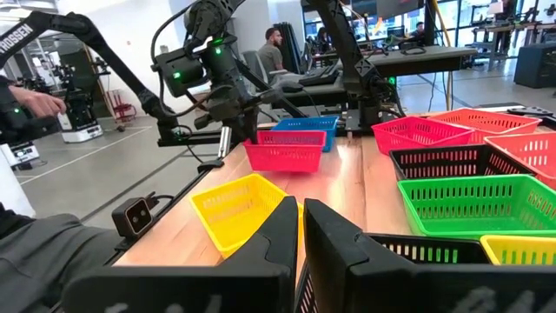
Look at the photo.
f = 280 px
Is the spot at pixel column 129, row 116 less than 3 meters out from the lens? No
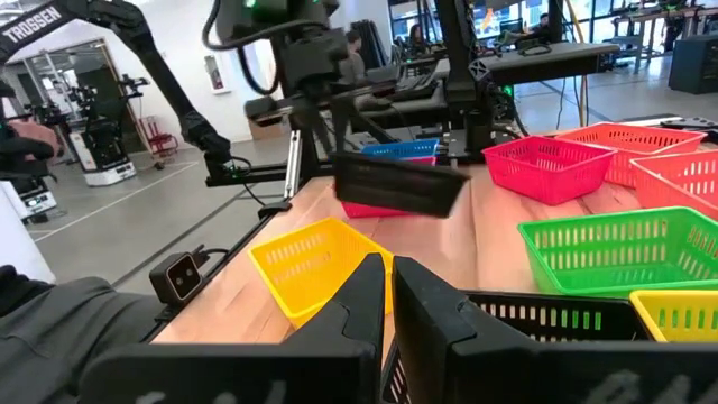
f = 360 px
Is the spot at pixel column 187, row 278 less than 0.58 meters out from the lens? Yes
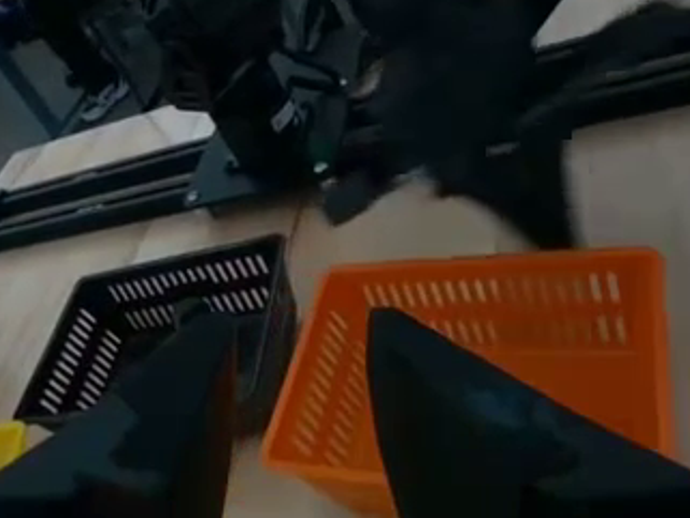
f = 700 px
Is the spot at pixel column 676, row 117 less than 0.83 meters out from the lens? Yes
